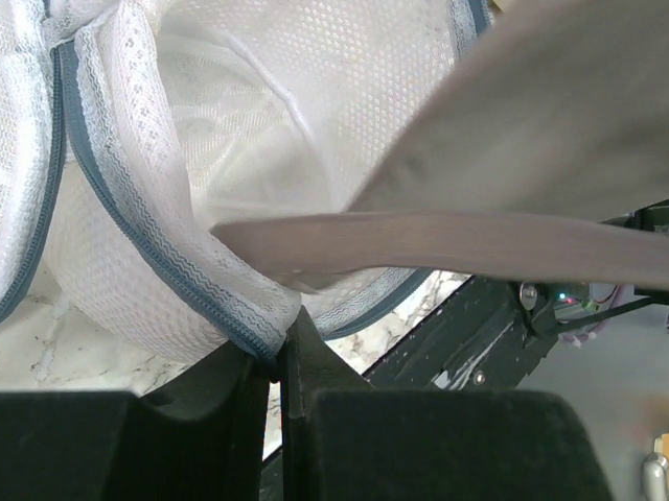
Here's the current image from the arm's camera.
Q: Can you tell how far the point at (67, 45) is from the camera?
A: 4.6 inches.
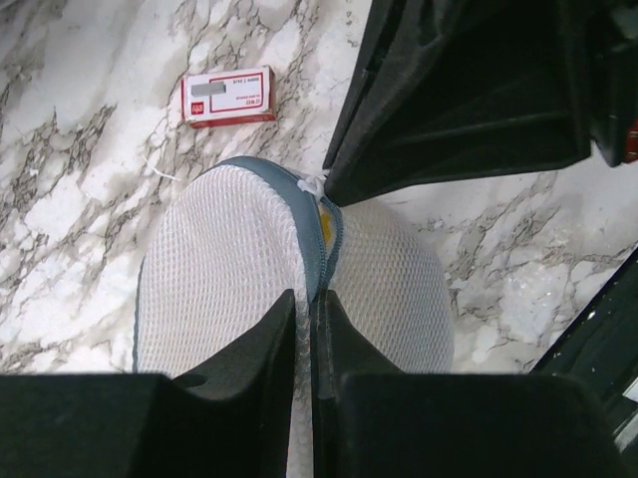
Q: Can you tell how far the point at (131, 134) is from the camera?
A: 14.0 inches.
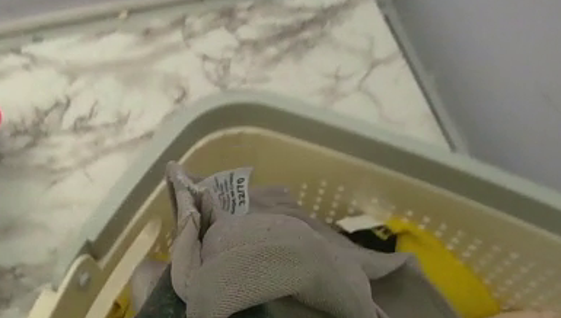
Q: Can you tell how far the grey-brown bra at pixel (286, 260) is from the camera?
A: 4.9 inches.
